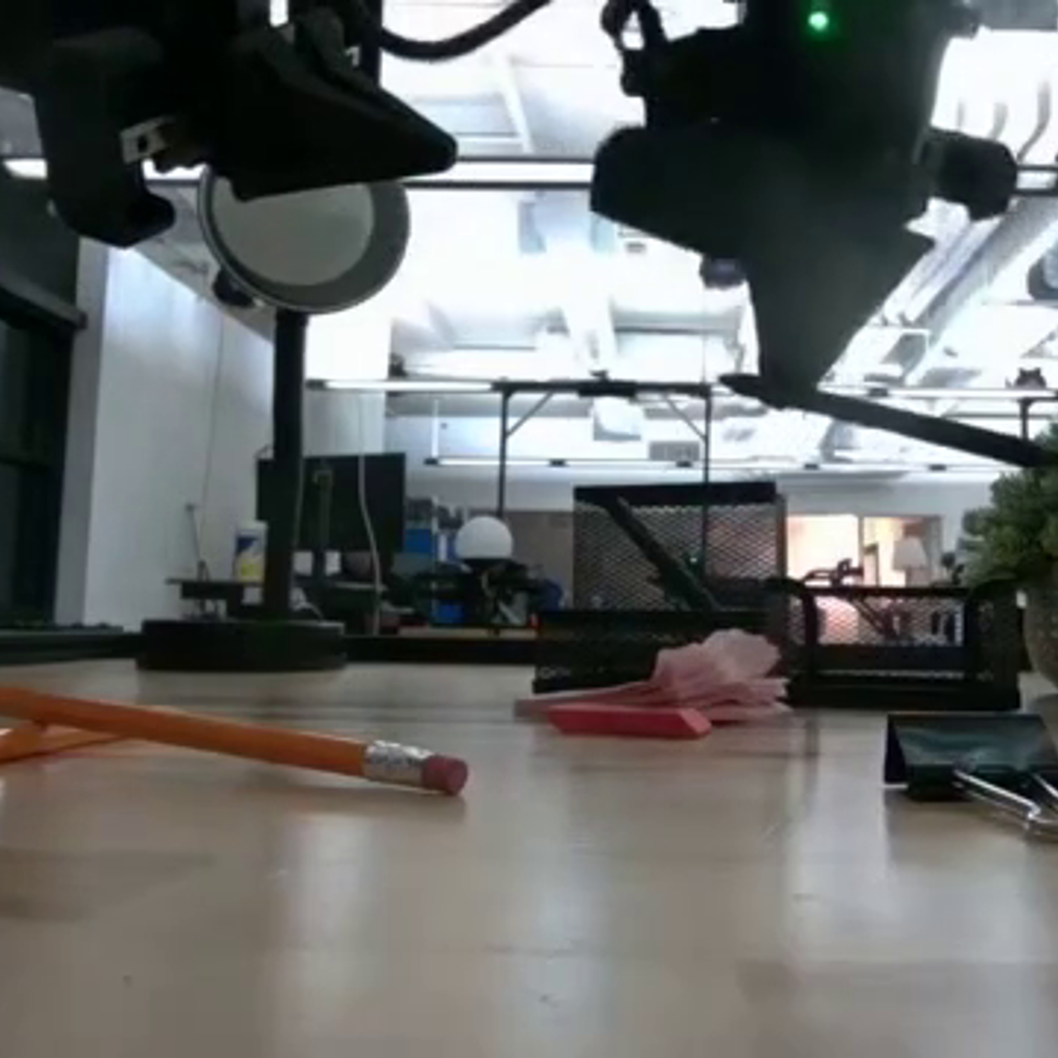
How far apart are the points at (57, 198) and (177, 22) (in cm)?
8.1
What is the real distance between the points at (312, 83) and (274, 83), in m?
0.01
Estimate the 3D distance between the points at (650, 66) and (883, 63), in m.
0.08
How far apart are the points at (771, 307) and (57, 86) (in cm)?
23.8
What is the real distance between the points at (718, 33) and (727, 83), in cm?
1.7
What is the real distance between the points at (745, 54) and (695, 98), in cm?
2.5
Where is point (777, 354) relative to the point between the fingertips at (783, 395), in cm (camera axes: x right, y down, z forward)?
-0.4, -1.3, -1.8
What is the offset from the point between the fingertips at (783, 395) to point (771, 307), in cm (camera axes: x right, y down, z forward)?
-0.8, -2.9, -2.8
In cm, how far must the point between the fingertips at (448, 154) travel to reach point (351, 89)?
4.4
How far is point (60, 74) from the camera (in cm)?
28.2
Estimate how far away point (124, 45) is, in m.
0.29
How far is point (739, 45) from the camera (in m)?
0.33
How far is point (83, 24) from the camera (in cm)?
34.4
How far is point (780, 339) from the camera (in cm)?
36.5
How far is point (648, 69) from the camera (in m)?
0.33
